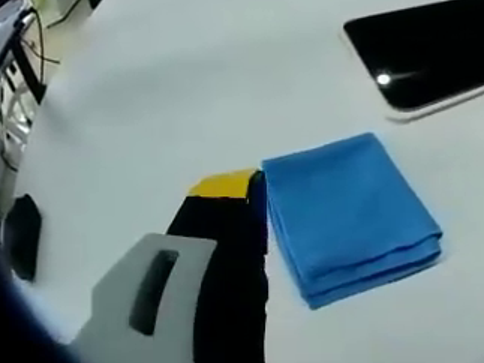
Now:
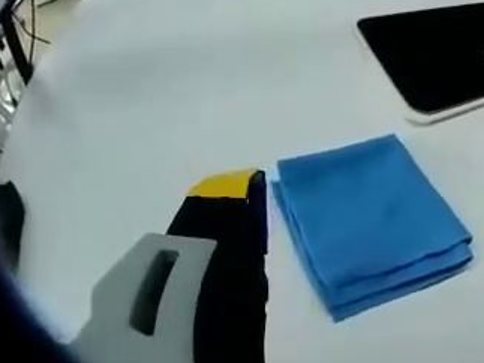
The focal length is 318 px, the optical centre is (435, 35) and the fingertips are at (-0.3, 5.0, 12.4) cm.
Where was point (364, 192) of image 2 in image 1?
[342, 189]
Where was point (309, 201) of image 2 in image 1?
[291, 198]
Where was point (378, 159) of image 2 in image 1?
[355, 157]
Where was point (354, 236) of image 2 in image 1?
[329, 229]
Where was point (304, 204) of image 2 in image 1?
[287, 201]
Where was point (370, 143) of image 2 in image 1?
[348, 141]
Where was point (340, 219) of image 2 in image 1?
[318, 214]
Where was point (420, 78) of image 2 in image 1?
[402, 77]
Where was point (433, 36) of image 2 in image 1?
[419, 34]
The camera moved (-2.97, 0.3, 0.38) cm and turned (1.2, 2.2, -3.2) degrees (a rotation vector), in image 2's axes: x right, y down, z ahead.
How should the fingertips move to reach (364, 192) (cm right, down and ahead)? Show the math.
In image 1: (342, 189)
Lens distortion: too large to triangulate
Depth ≈ 17.3 cm
Right of the camera ≈ -4.3 cm
Down from the camera ≈ 9.5 cm
From the fingertips = (right, down, depth) - fingertips = (-4.3, 9.5, 17.3) - (-0.3, 5.0, 12.4) = (-4.0, 4.5, 4.9) cm
Would closing now pinch that exact spot? no
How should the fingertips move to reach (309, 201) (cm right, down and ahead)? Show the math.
In image 1: (291, 198)
Lens distortion: too large to triangulate
Depth ≈ 16.0 cm
Right of the camera ≈ -7.5 cm
Down from the camera ≈ 9.9 cm
From the fingertips = (right, down, depth) - fingertips = (-7.5, 9.9, 16.0) - (-0.3, 5.0, 12.4) = (-7.2, 4.9, 3.6) cm
Would closing now pinch that exact spot? no
